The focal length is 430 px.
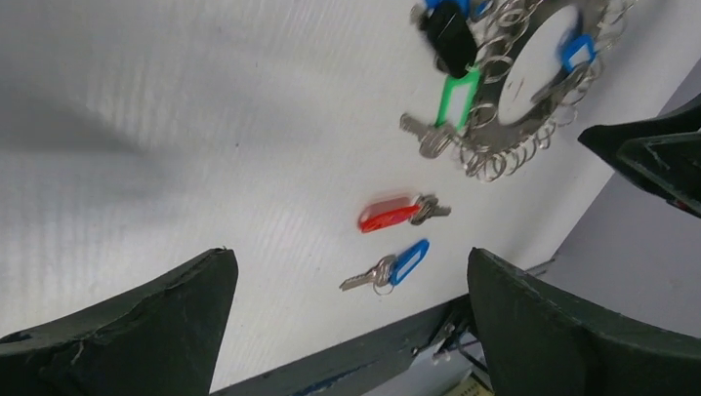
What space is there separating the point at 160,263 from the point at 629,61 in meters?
0.438

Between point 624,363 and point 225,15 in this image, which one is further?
point 225,15

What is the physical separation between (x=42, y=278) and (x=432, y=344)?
18.53 inches

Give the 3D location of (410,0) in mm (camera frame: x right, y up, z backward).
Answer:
(24, 79, -169)

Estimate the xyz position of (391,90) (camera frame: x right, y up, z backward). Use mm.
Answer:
(19, 49, -194)

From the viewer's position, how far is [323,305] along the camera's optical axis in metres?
0.276

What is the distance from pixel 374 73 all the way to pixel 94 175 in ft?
0.366

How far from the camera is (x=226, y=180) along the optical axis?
0.161m

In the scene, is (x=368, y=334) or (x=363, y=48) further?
(x=368, y=334)

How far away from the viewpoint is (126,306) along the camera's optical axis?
9.0 centimetres

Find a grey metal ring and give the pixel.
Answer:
[491,128]

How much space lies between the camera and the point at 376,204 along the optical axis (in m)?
0.244

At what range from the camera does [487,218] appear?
1.291 ft

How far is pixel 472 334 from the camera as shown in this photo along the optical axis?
1.894 feet

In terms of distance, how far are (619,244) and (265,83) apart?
77.7 cm

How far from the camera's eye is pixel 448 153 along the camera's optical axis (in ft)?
0.874

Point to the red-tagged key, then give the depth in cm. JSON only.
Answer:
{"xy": [388, 217], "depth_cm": 25.3}

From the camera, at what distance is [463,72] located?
219 mm

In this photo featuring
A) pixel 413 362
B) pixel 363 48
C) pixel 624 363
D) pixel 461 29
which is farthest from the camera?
pixel 413 362

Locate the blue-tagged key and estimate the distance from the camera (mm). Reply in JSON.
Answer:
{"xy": [407, 261], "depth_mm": 320}
